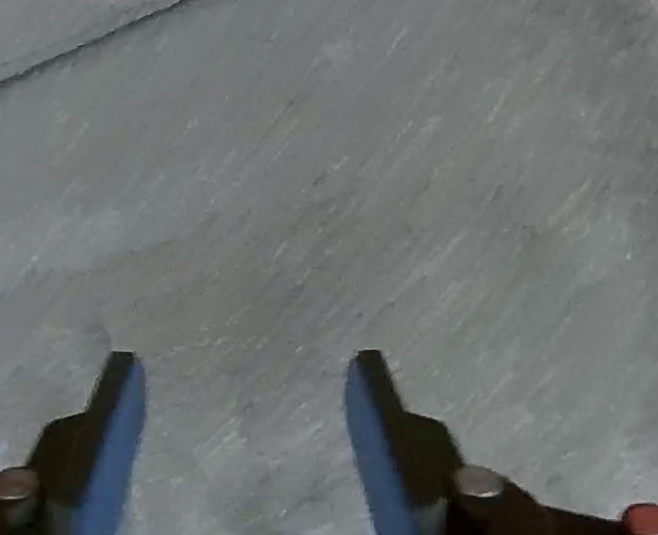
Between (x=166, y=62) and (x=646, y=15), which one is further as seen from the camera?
(x=166, y=62)

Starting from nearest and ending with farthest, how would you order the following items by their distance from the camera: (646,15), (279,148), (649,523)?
1. (649,523)
2. (646,15)
3. (279,148)

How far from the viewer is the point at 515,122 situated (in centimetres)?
13.8

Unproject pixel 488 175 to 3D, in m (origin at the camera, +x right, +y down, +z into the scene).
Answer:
(0.039, -0.022, 0.141)

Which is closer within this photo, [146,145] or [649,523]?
[649,523]

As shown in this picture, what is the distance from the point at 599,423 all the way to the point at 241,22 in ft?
0.475

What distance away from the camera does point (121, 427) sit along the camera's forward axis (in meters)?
0.096

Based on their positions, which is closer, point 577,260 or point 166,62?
point 577,260

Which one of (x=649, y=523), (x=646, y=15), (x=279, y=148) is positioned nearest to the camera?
(x=649, y=523)

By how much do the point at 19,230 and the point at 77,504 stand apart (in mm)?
147

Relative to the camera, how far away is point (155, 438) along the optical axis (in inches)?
6.86

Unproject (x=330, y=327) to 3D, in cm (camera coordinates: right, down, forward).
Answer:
(0.1, 1.5, 15.6)

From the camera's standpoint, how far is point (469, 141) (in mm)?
142

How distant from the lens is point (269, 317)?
16.1 cm

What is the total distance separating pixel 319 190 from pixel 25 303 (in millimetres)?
115

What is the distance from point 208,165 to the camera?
0.166 m

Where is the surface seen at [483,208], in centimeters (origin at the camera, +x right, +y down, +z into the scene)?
(3.8, -1.4, 14.2)

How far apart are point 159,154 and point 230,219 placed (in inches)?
1.24

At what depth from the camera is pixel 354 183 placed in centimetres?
15.3

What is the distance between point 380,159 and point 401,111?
0.013m

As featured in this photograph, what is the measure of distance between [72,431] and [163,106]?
4.41 inches

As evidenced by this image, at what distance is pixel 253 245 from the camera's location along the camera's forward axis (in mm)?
162

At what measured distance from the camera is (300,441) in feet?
0.525
